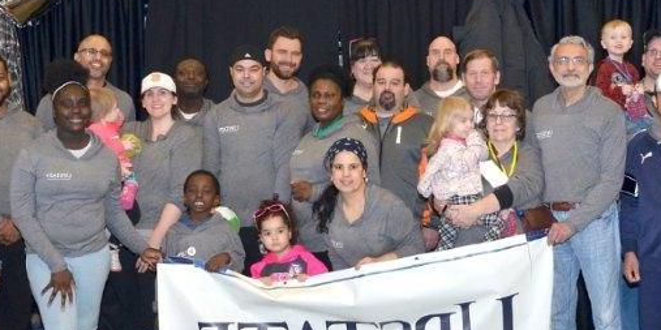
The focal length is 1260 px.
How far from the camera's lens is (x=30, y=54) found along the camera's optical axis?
8286mm

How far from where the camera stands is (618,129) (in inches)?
221

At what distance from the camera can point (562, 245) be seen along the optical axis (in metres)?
5.72

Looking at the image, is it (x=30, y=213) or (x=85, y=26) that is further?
(x=85, y=26)

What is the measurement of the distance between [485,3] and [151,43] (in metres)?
2.15

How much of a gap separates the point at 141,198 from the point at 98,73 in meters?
0.97

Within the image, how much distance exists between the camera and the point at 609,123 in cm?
561

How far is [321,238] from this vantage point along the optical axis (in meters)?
6.12

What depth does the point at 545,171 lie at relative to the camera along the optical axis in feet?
18.7

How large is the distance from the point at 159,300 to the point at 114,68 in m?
3.12

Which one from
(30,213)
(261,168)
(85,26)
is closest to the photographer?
(30,213)

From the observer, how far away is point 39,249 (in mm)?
5368

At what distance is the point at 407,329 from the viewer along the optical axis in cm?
546

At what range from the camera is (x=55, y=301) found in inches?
214

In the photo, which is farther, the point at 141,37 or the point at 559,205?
the point at 141,37

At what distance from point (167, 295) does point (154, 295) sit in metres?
0.95

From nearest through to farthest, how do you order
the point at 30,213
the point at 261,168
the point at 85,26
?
the point at 30,213 < the point at 261,168 < the point at 85,26

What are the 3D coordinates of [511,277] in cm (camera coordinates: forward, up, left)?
(546, -49, -79)

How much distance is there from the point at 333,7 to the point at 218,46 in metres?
0.78

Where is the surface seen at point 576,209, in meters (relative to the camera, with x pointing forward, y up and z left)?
(5.56, -0.20, -1.09)

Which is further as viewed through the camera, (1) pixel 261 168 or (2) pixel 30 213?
(1) pixel 261 168

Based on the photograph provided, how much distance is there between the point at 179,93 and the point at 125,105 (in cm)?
45

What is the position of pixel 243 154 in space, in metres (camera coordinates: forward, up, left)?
(6.37, 0.05, 0.44)
